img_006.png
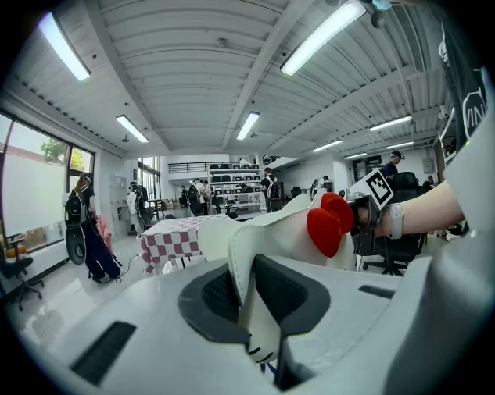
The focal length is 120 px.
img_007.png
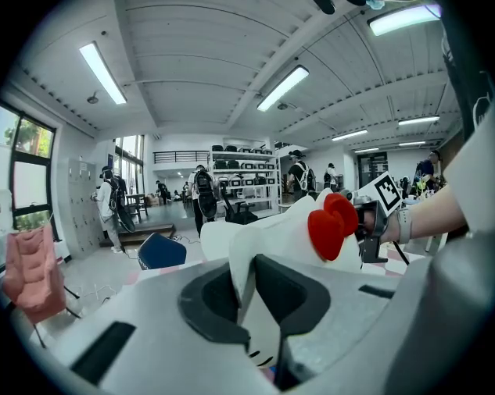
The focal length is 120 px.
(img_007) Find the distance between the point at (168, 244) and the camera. Approx. 0.59 meters
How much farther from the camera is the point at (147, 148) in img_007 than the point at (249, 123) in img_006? 2.56 meters
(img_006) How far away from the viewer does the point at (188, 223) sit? Approx. 1.13 meters
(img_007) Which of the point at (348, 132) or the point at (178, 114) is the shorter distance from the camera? The point at (178, 114)
